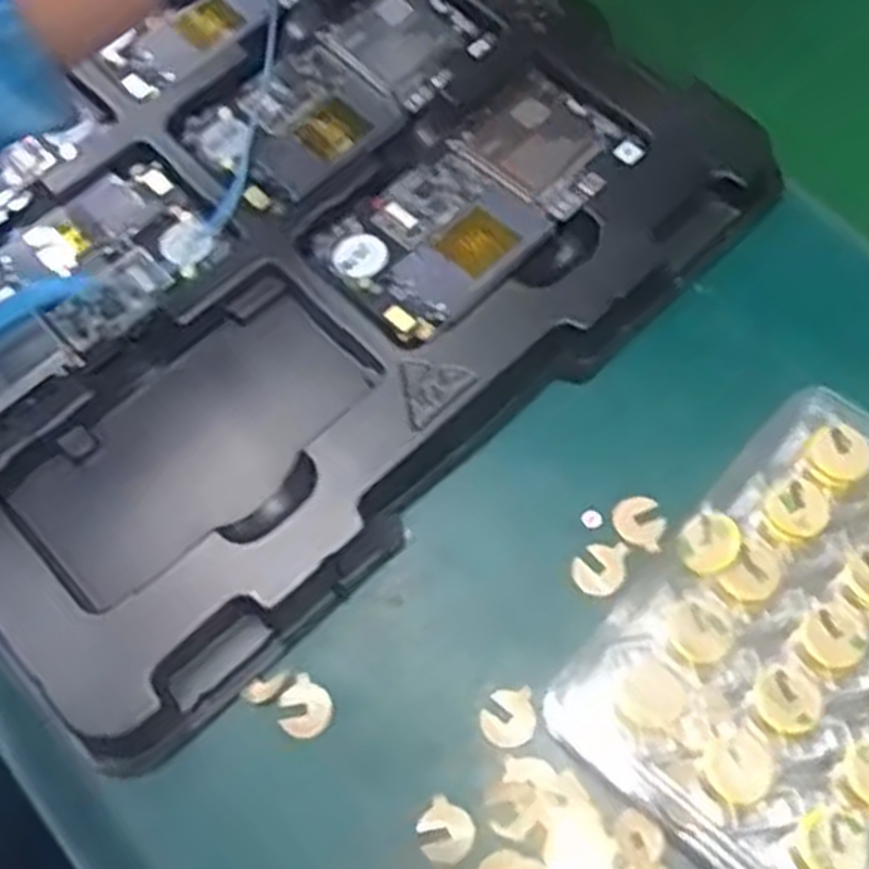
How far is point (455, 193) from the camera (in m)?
0.419
